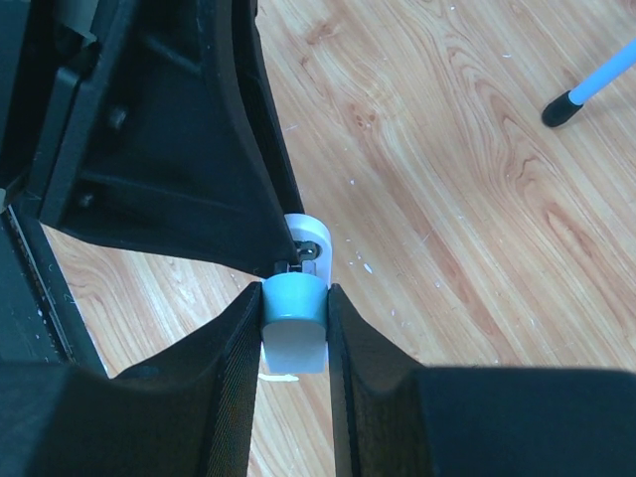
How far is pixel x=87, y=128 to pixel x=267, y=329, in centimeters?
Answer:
7.2 cm
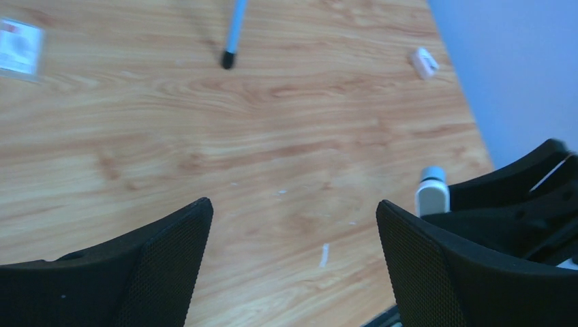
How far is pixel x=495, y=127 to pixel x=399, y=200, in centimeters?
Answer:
41.9 cm
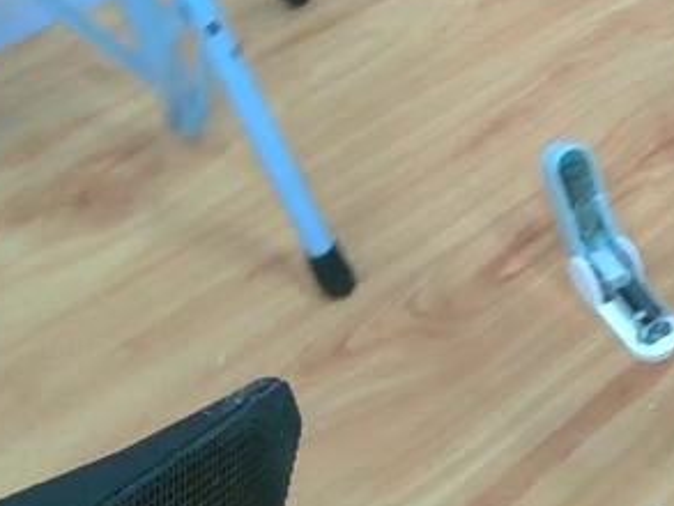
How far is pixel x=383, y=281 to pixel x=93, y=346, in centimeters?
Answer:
14.1 cm
